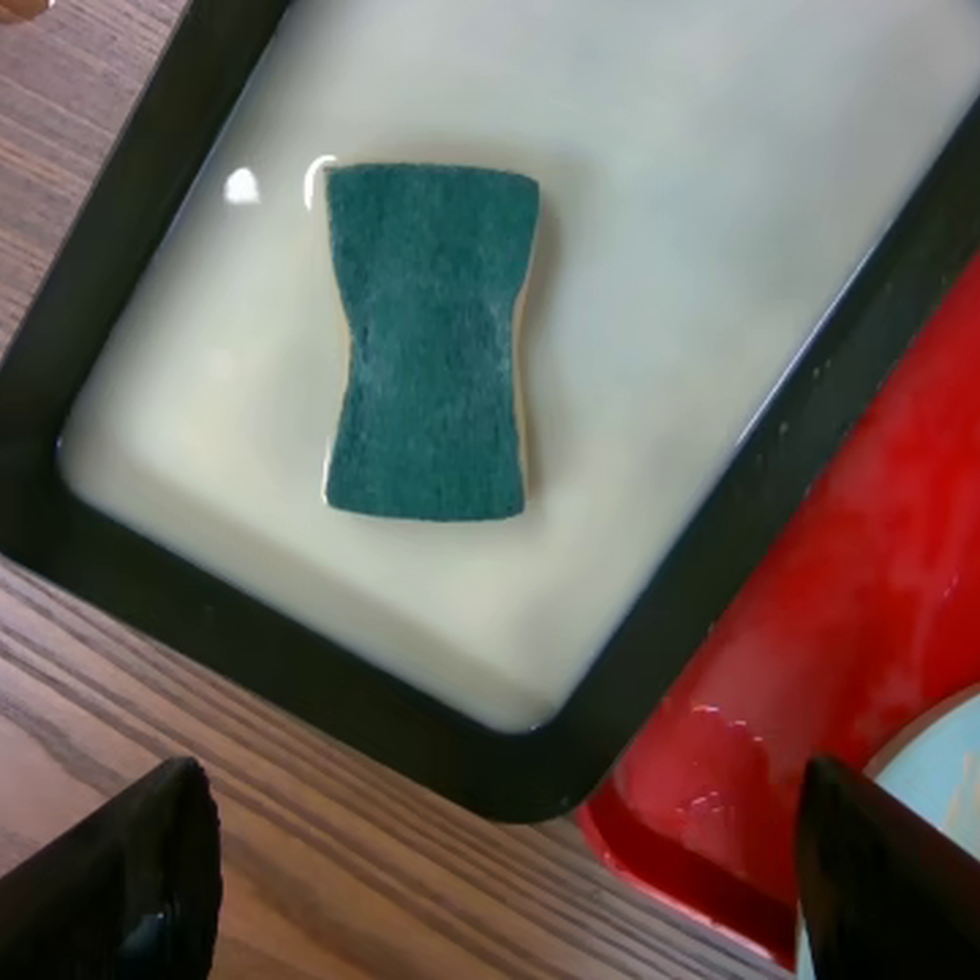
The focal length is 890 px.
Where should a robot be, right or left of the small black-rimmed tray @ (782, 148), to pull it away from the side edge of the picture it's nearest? left
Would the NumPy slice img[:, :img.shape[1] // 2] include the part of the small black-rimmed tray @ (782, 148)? no
